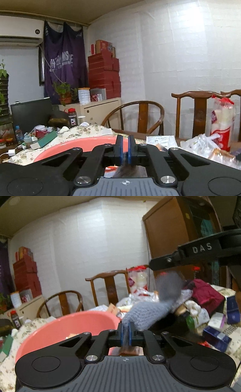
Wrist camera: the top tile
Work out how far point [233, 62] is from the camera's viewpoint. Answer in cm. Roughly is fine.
110 cm
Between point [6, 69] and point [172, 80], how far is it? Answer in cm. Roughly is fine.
200 cm
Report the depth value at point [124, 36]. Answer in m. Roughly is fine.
1.83 m
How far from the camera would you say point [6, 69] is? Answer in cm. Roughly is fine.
134 cm
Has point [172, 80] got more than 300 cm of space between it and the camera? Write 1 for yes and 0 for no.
0
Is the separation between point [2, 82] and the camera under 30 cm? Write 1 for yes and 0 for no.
0
